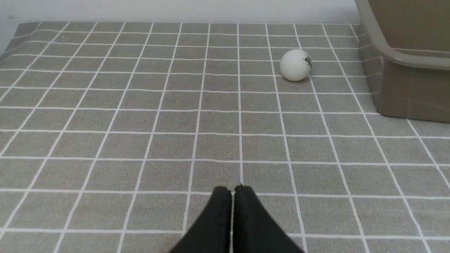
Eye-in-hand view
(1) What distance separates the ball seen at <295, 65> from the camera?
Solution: Its depth is about 411 mm.
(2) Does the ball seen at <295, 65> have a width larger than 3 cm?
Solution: Yes
